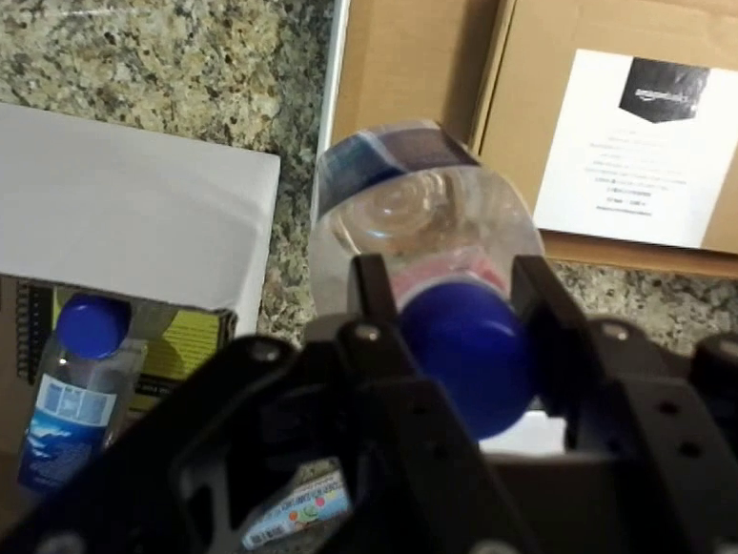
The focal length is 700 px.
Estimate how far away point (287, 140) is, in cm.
50.9
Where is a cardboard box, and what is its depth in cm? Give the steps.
Position in the image: (623, 74)
Endpoints: (636, 240), (674, 4)
Span in pixels = sqrt((674 - 636)^2 + (240 - 4)^2) = 239 px
Physical span ≈ 16.2 cm
Distance = focal length * physical span / span in pixels = 700 * 16.2 / 239 = 47.4 cm
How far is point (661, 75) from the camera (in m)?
0.463
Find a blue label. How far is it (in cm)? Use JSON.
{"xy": [63, 441], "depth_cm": 47.6}
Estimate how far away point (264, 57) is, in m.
0.486
